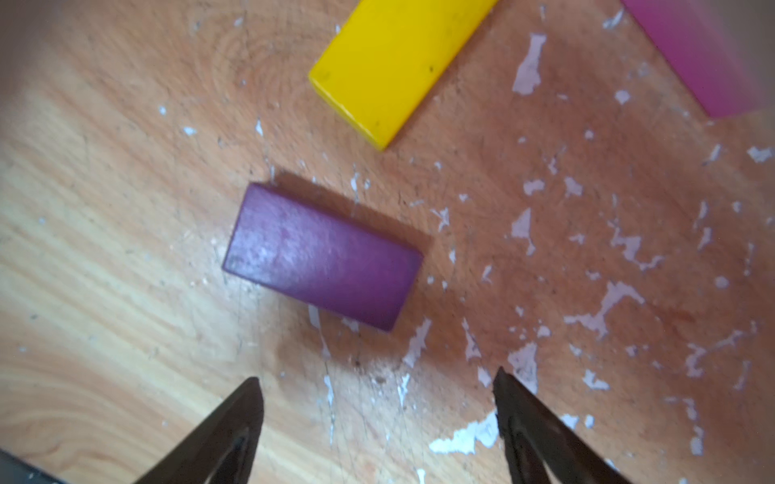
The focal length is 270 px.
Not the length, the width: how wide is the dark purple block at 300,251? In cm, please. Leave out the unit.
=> 2.8
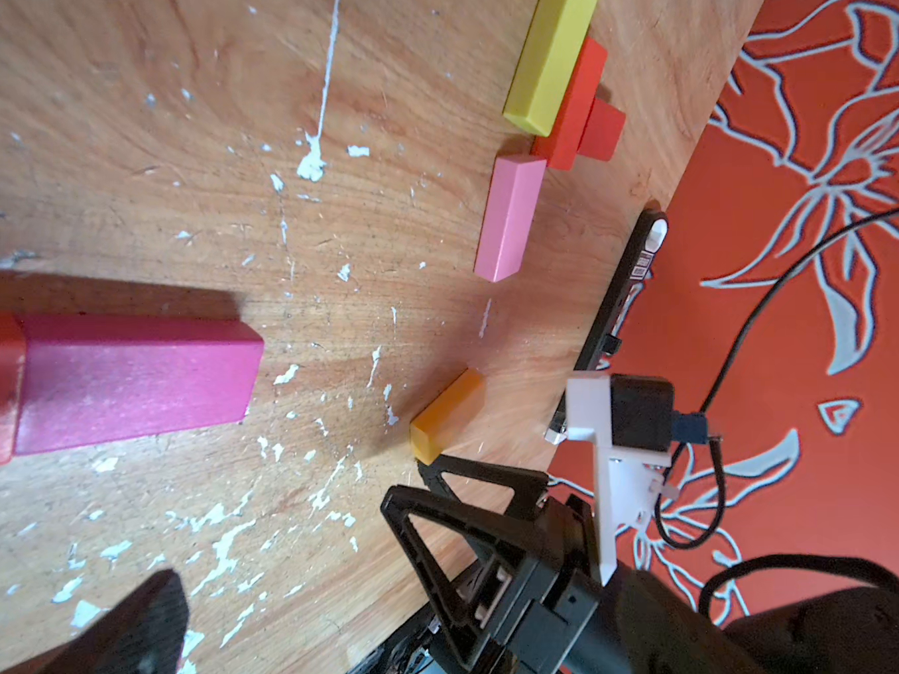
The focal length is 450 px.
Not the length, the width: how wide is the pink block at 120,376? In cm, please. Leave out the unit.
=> 3.0
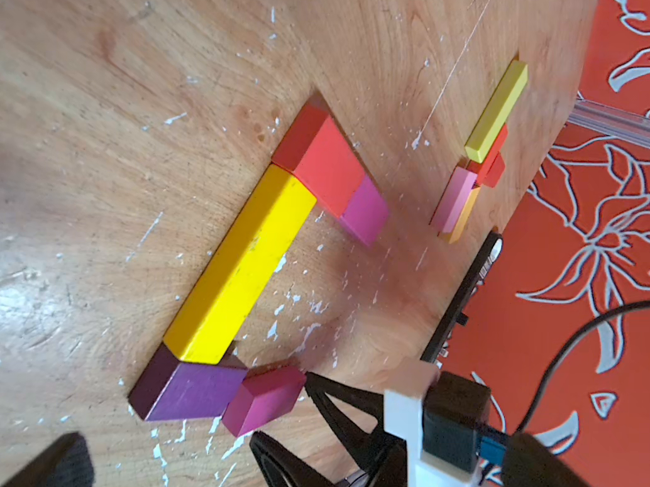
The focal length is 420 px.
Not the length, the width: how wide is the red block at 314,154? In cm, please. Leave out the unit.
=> 2.9
